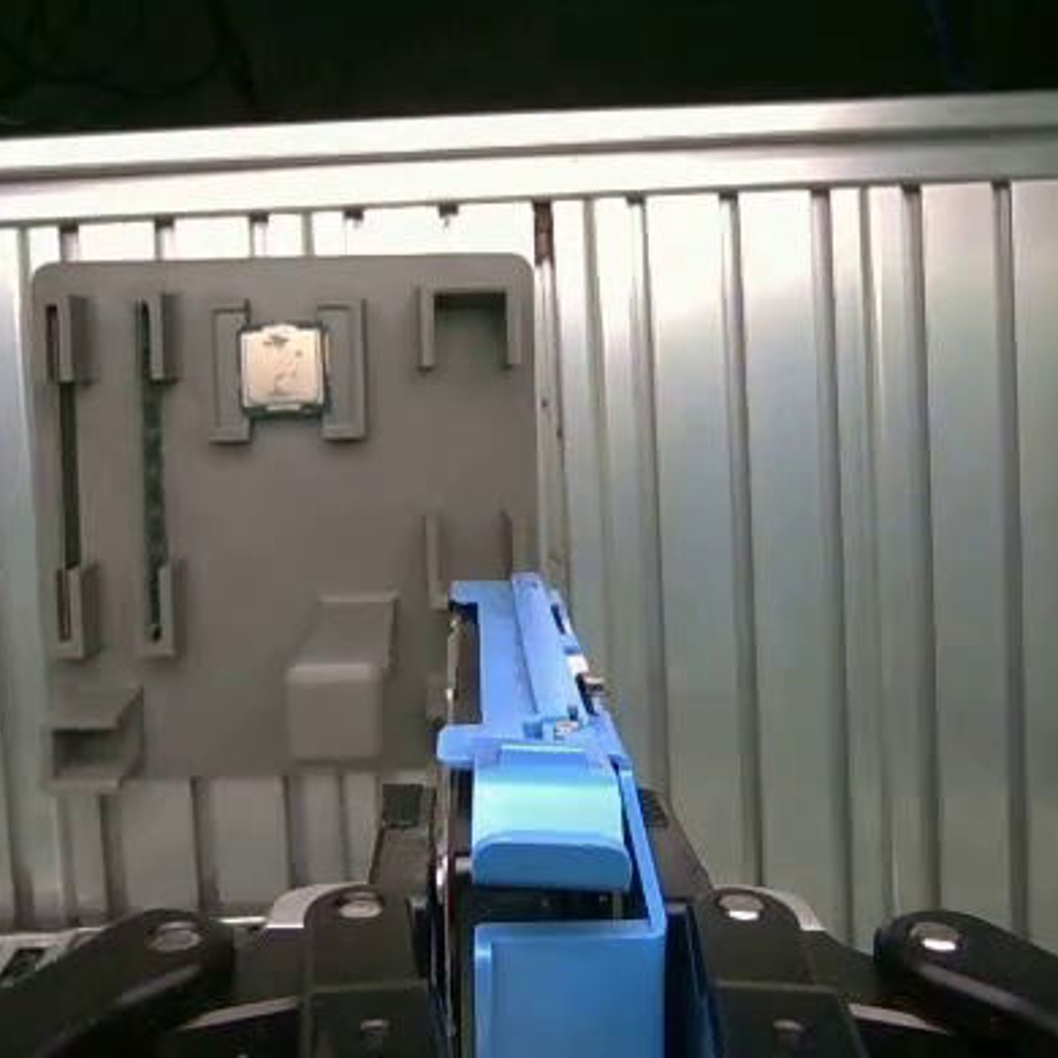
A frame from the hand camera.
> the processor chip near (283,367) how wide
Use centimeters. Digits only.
3.4
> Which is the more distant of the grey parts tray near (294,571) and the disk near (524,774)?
grey parts tray
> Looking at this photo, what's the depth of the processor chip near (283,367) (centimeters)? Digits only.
43.3
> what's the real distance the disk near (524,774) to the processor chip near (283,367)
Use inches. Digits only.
12.5
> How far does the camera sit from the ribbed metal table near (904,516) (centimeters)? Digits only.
46.6
